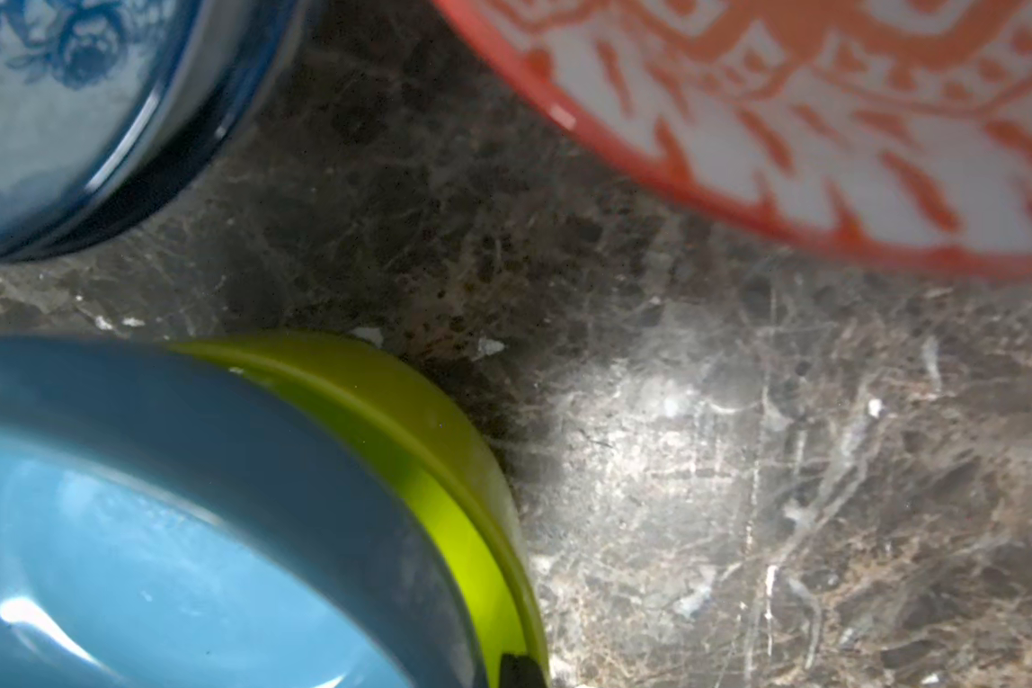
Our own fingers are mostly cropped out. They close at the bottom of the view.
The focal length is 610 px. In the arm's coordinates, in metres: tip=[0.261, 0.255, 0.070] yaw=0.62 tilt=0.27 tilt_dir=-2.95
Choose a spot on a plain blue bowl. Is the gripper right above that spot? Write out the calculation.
Plain blue bowl: at (27, 599)
Where the gripper would land: (533, 471)
Gap right in the image ~ -0.079 m
Gap up in the image ~ 0.003 m
Image right, in the arm's axes = (cos(yaw), sin(yaw)) = (cos(0.62), sin(0.62)) = (0.814, 0.581)
Image up, in the arm's axes = (-sin(yaw), cos(yaw)) = (-0.581, 0.814)
Move = gap right * image right + gap up * image up = -0.079 * (0.814, 0.581) + 0.003 * (-0.581, 0.814) = (-0.066, -0.043) m
Target = tip + move = (0.261, 0.255) + (-0.066, -0.043) = (0.195, 0.212) m
Distance to move = sqrt((-0.066)**2 + (-0.043)**2) = 0.079 m
Lined up (within 0.02 m)? 0.079 >= 0.02, so no
